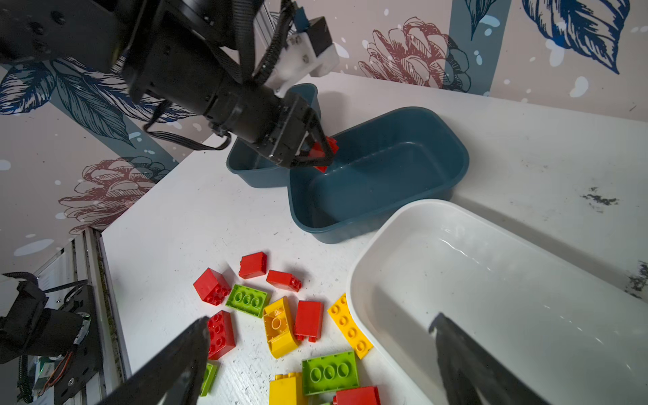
need to line up on the yellow curved plastic brick located at x=287, y=391, how much each way
A: 37 millimetres to the right and 190 millimetres down
B: 37 millimetres to the left and 190 millimetres up
C: 37 millimetres to the right and 190 millimetres up
D: 37 millimetres to the left and 190 millimetres down
-> D
is the red plastic brick located at x=309, y=308 more right than the gripper fingers
A: No
B: Yes
-> A
Work out how far left or right the white container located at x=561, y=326 is from the claw.
A: 232 millimetres to the left
B: 232 millimetres to the right
-> B
Determine the left-right offset of the yellow lego located at x=338, y=311 from the fingertips.
A: 22 millimetres to the right
B: 22 millimetres to the left
-> A
How far should the end effector advance along its axis to be level with the yellow curved plastic brick located at x=287, y=391?
A: 67 millimetres
B: 38 millimetres
-> A
How far is it, along the gripper's heading, from the fingertips to the red plastic brick located at x=309, y=308?
A: 142 millimetres
B: 70 millimetres
-> A
